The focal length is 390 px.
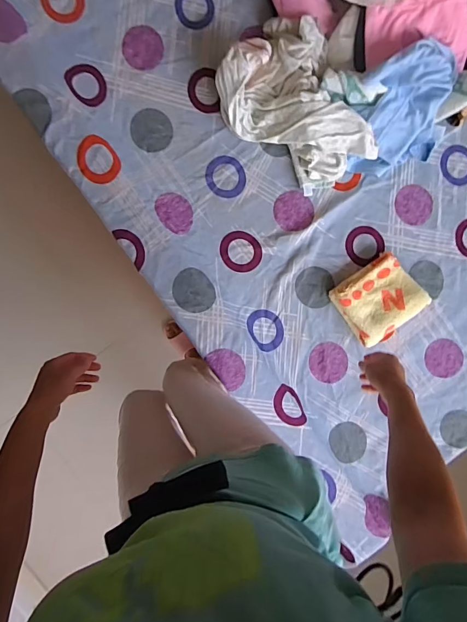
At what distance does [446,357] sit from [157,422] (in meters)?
0.68

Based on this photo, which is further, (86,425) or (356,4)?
(86,425)

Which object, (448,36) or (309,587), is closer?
(309,587)

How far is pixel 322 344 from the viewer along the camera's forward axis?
0.90 meters

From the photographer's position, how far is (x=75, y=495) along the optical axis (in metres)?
1.04

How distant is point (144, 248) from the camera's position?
0.81 metres

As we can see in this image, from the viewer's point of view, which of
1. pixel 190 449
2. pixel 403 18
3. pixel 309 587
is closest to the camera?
pixel 309 587

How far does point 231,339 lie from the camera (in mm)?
831

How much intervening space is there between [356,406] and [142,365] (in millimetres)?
634

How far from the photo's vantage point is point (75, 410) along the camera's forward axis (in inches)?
43.20

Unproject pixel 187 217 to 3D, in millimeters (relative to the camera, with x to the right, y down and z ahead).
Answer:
(-101, -207, 868)

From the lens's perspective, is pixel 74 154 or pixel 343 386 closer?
pixel 74 154

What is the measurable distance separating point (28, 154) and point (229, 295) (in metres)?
1.86

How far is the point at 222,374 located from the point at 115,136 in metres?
0.56

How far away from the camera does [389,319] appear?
872 millimetres

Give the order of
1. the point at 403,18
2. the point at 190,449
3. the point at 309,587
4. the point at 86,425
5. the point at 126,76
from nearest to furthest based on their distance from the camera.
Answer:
1. the point at 309,587
2. the point at 190,449
3. the point at 403,18
4. the point at 126,76
5. the point at 86,425

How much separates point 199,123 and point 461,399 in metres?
0.88

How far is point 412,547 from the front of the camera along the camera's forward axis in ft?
1.19

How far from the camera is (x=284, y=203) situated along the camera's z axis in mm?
884

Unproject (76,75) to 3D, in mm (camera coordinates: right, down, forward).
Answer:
(-327, -491, 822)

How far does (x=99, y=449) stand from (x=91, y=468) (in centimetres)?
5.4

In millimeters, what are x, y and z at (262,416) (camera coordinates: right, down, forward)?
(62, 224, 839)

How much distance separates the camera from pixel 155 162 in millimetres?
857
